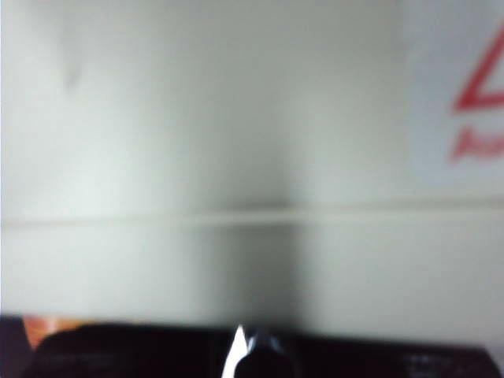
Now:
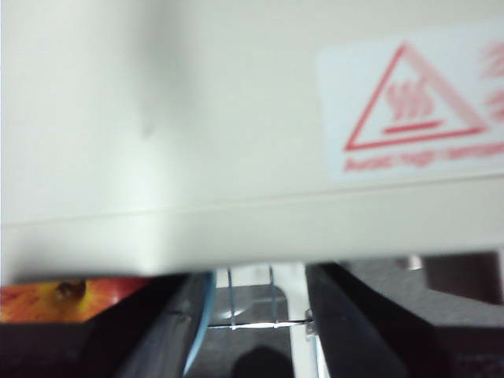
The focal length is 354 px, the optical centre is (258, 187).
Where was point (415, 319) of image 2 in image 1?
on the gripper
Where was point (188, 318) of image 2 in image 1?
on the gripper
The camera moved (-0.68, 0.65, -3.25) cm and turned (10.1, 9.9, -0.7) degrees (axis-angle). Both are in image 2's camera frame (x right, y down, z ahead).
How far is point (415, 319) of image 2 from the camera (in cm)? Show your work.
Match in image 1: it moves with the camera, so can't triangulate
Depth ≈ 8.2 cm
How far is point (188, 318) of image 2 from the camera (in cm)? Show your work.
Match in image 1: it moves with the camera, so can't triangulate
Depth ≈ 10.7 cm
